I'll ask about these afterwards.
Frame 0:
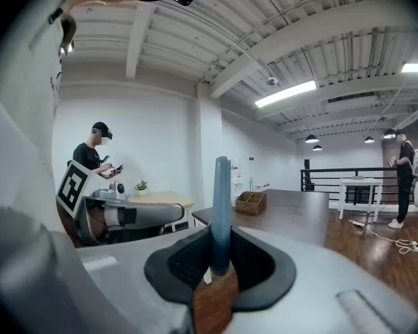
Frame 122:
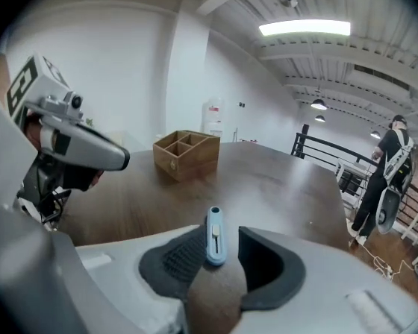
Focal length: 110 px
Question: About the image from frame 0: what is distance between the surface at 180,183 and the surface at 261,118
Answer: 3.2 m.

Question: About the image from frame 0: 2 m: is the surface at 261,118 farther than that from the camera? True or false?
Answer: True.

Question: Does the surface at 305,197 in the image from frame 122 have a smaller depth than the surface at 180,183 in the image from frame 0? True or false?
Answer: True.

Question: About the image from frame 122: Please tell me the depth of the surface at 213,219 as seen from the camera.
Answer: 0.2 m.

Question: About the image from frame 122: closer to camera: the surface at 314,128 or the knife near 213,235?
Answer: The knife near 213,235.

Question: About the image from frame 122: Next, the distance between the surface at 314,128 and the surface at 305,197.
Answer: 6.7 m.

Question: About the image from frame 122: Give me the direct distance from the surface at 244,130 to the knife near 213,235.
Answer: 3.1 m.

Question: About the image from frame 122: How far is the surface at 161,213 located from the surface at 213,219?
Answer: 0.1 m.

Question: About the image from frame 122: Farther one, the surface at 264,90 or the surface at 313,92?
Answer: The surface at 313,92.

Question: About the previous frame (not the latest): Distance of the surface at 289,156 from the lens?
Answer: 5.1 m.

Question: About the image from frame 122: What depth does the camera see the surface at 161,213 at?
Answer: 0.2 m.

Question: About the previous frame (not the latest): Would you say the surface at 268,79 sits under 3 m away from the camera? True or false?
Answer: True.

